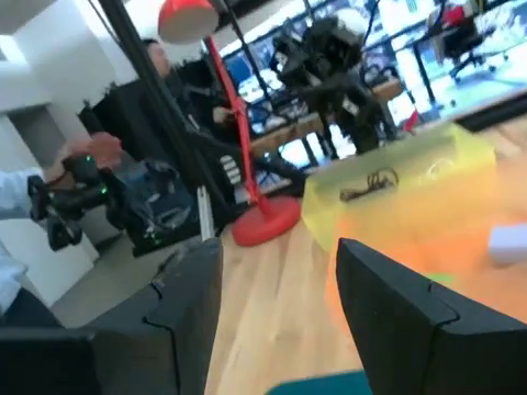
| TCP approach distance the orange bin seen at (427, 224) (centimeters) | 31.0 |
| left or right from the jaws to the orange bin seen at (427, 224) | right |
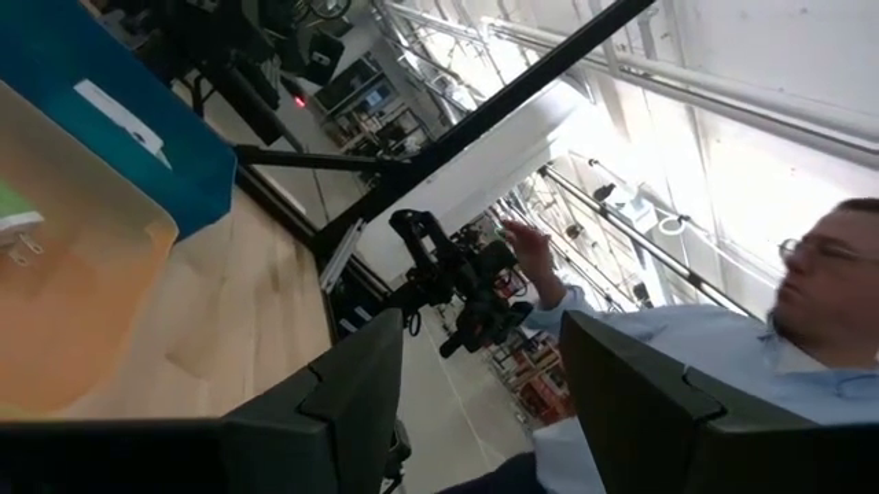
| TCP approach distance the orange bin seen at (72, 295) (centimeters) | 11.9 |
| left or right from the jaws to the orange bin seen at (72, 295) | left |
